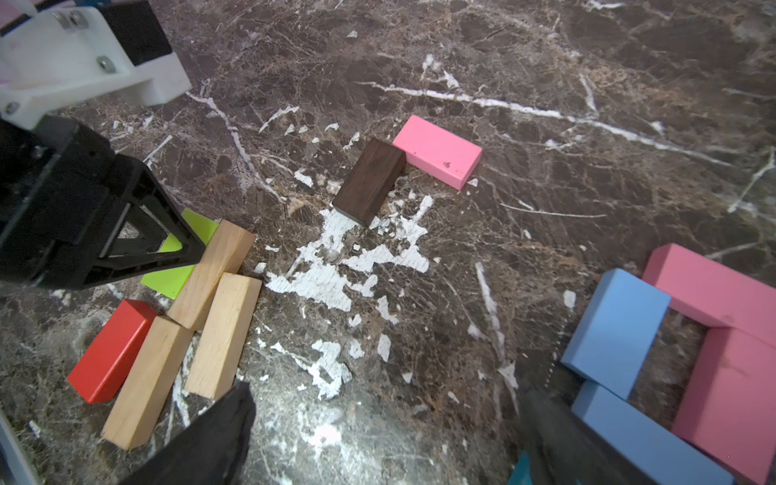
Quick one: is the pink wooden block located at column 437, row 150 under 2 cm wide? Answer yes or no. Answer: no
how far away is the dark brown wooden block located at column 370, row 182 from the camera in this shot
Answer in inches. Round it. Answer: Roughly 8 in.
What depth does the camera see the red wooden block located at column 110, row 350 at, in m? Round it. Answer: About 0.19 m.
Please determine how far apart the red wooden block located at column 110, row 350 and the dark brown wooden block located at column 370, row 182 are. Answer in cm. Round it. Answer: Close to 22 cm.
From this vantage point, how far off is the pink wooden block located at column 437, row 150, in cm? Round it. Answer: About 20 cm.
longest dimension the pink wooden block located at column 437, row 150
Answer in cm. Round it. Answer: Estimated 6 cm.
